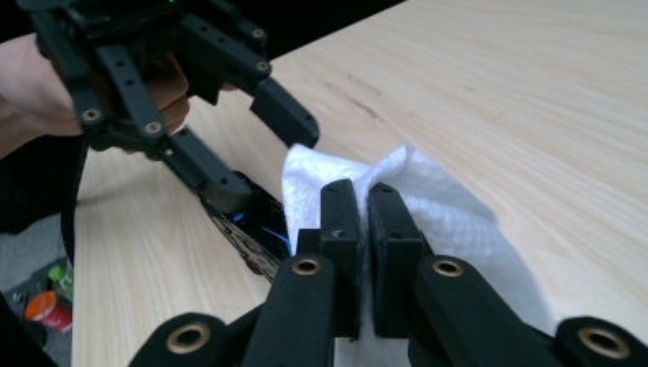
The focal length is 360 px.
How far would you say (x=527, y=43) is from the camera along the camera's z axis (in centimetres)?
34.5

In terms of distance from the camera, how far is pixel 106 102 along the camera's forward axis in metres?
0.149

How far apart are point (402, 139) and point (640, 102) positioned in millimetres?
167

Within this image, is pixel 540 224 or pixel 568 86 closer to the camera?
pixel 540 224

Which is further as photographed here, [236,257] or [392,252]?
[236,257]

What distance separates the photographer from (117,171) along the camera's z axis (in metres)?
0.339

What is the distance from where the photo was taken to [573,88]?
11.11 inches

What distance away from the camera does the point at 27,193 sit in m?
0.321

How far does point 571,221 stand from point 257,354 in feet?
0.689

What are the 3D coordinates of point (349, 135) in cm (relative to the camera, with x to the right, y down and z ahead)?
(2.1, -4.0, 30.0)

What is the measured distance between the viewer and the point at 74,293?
0.239 m

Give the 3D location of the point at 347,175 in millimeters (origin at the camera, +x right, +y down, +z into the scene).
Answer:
(8, -3, 115)

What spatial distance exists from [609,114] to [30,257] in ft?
5.098

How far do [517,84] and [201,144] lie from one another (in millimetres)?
271

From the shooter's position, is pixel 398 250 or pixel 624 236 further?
pixel 624 236

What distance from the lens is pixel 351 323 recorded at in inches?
3.08

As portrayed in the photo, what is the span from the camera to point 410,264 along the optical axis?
0.073m
